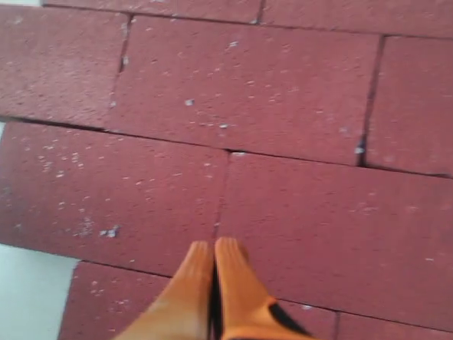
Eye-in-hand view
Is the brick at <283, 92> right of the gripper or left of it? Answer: right
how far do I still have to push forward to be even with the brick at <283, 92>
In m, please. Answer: 0.25 meters
